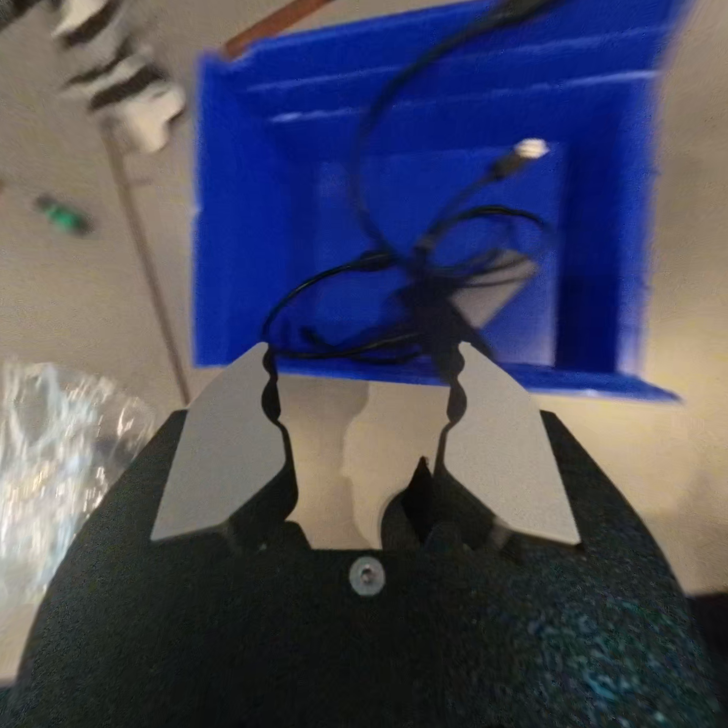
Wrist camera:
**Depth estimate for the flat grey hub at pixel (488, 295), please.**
The depth is 26.4 centimetres.

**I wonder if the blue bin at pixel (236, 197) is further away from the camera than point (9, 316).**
No.

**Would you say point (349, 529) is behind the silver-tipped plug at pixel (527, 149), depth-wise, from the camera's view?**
Yes.

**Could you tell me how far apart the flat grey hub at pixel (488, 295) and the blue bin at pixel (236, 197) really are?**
roughly 21.8 centimetres

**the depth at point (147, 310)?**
32.9 centimetres or so.

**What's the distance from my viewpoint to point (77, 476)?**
About 32.1 centimetres.

